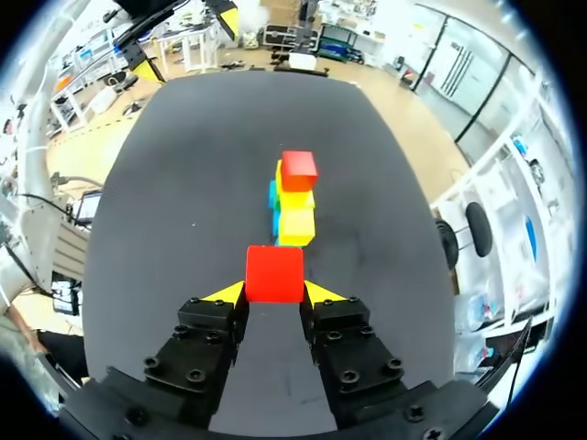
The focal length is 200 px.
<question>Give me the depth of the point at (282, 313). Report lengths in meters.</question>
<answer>That's 0.220 meters.</answer>
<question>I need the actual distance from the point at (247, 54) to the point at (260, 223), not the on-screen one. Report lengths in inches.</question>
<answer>~120.0 inches</answer>
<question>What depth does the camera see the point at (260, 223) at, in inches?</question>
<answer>Depth: 10.7 inches.</answer>
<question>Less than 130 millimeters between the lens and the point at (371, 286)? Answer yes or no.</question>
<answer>no</answer>
